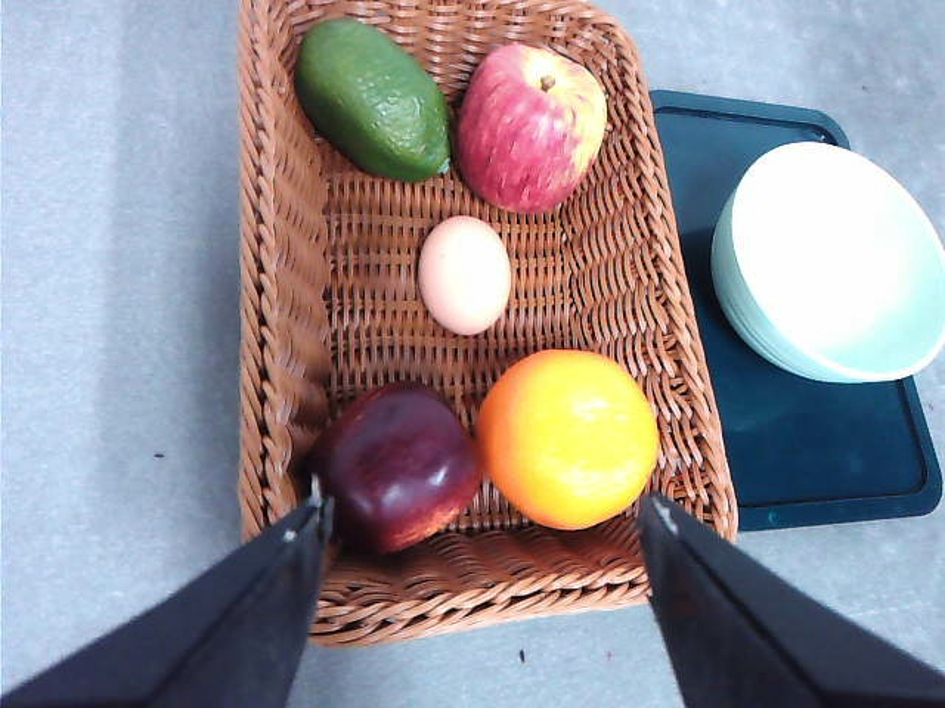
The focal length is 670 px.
Input: I'm about to grab the avocado. How wide is it?
a. 5.6 cm
b. 19.2 cm
c. 10.4 cm
d. 3.1 cm
Output: a.
Input: Between the red apple seen at [530, 124] and the dark plum seen at [396, 465], what's the distance?
a. 16.3 cm
b. 35.1 cm
c. 75.4 cm
Output: a.
Input: How far is the orange seen at [569, 437] away from the avocado seen at [372, 99]?
a. 17.4 cm
b. 8.7 cm
Output: a.
